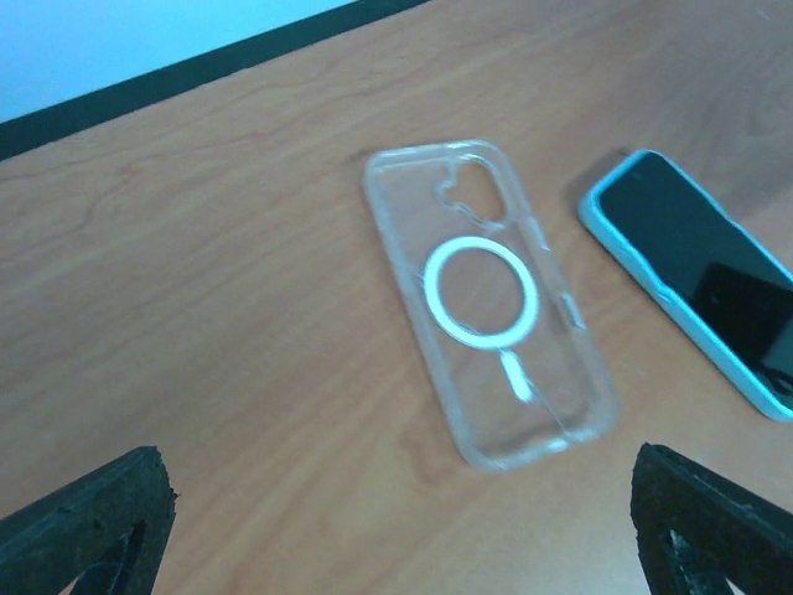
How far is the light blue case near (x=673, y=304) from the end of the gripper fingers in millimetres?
204
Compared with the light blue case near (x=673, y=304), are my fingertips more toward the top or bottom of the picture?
Bottom
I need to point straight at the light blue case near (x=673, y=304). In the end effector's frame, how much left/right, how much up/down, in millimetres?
138 right, then 32 down
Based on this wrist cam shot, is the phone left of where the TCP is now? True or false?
False
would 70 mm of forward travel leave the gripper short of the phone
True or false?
True
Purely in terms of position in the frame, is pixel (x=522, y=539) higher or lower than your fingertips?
Lower
